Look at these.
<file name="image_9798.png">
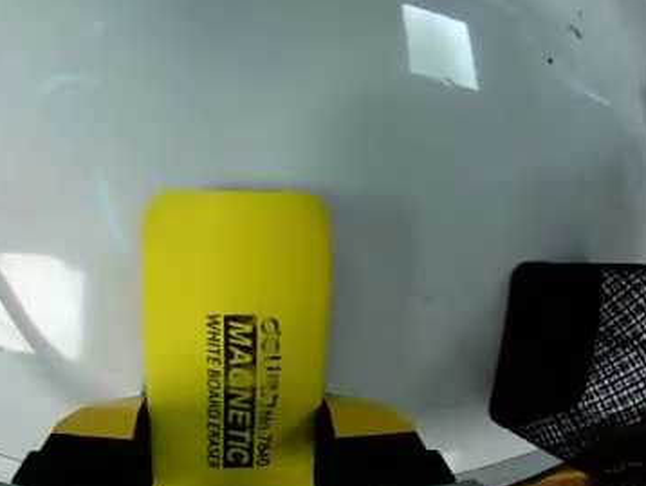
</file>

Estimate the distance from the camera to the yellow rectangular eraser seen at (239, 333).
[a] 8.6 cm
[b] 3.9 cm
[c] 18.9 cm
a
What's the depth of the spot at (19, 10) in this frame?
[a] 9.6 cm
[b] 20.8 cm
a
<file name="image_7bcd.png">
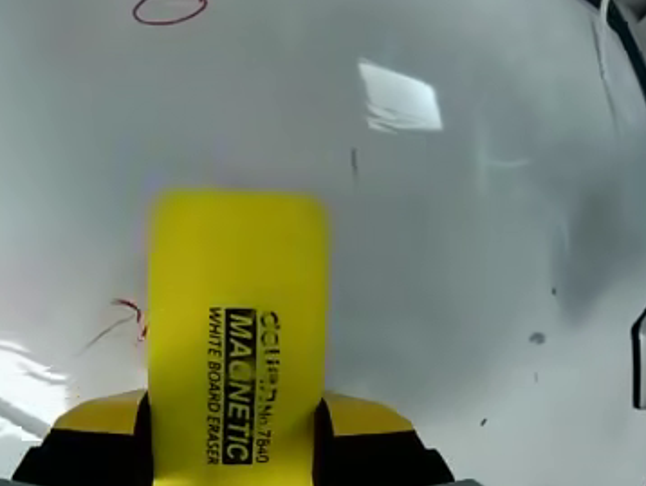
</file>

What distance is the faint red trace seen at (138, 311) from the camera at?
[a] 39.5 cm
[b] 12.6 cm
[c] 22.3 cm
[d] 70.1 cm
b
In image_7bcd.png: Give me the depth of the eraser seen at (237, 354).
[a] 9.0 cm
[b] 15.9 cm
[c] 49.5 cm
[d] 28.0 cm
a
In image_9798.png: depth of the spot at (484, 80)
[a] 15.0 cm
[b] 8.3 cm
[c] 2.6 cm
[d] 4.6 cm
a
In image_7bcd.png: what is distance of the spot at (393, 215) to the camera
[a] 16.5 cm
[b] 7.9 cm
a
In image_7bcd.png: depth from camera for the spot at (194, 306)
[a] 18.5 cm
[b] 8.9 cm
b
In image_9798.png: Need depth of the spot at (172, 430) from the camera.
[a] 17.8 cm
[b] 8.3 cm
b
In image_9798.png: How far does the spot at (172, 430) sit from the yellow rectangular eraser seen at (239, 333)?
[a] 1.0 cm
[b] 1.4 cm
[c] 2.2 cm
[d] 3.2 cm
d
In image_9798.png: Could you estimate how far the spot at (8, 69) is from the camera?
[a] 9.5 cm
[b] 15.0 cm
a
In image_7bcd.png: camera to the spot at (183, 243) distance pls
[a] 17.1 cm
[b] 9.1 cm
b
